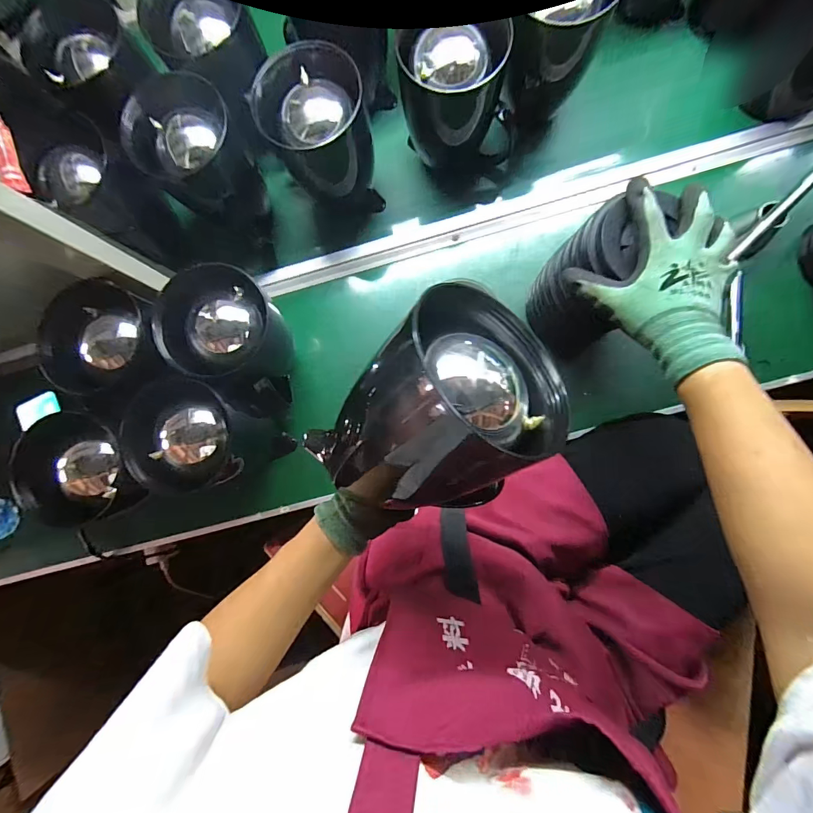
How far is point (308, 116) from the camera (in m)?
0.474
